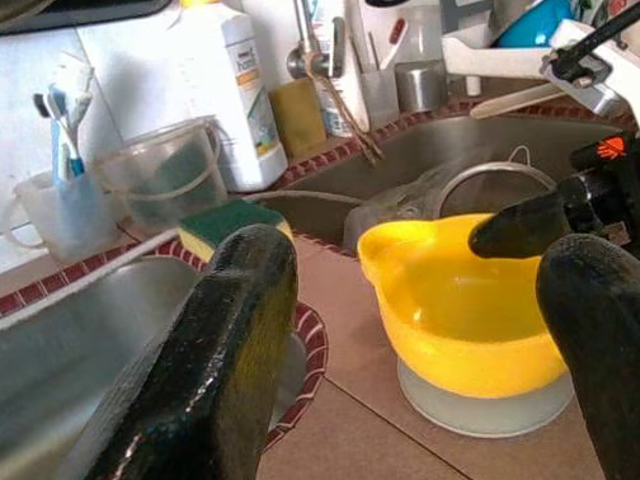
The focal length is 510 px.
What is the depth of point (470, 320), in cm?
27.5
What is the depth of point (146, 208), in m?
0.498
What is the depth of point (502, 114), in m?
0.749
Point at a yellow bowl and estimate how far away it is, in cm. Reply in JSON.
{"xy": [461, 313], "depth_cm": 28.0}
